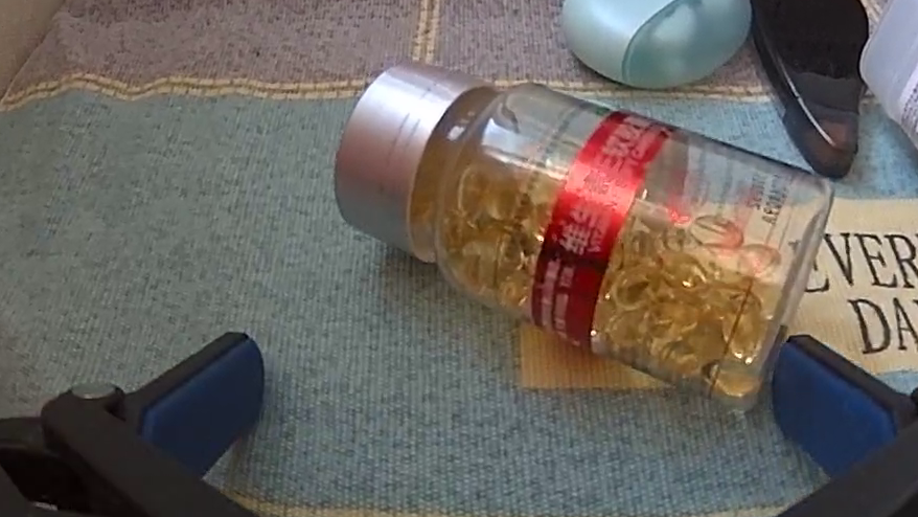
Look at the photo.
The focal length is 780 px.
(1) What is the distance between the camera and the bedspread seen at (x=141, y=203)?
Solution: 18.7 cm
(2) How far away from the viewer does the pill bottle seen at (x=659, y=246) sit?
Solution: 13.0 cm
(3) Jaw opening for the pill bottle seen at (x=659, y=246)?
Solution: 4.2 cm
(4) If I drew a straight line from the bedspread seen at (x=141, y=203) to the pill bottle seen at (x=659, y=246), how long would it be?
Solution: 13.4 cm
